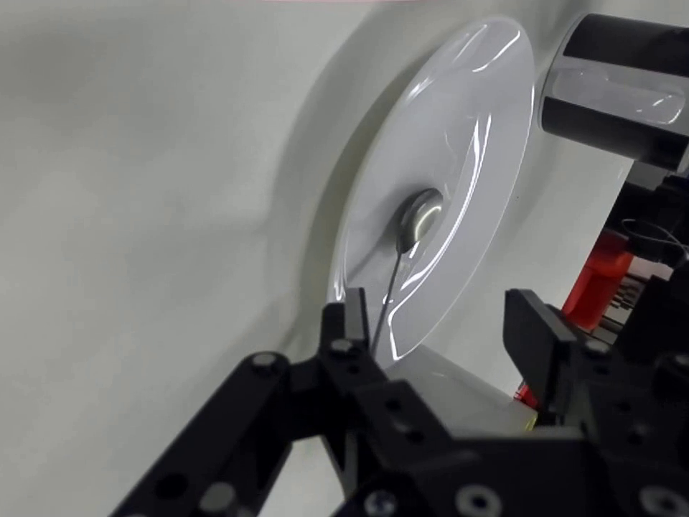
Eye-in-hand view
- the surface at (468, 40) → the surface at (606, 260) length: 4372 mm
- the white plate at (449, 121) → the metal spoon at (419, 218) length: 51 mm
- the surface at (608, 109) → the surface at (72, 480) length: 352 mm
- the surface at (597, 215) → the surface at (427, 137) length: 739 mm
- the white plate at (449, 121) distance to camera: 247 mm
- the metal spoon at (419, 218) depth estimate: 252 mm
